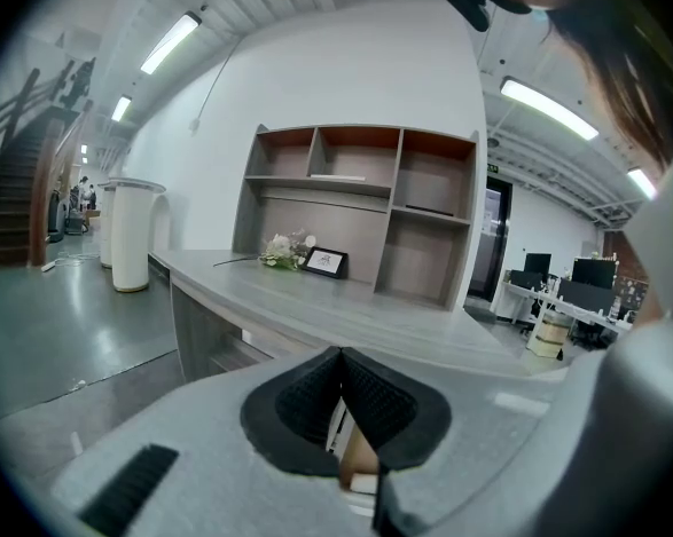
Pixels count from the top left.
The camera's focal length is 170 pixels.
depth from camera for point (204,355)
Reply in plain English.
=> About 61.0 centimetres from the camera.
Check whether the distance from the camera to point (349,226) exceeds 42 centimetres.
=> yes
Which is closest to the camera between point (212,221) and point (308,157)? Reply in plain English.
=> It's point (308,157).
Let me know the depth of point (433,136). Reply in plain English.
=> Its depth is about 43.3 centimetres.
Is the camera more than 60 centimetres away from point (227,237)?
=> yes
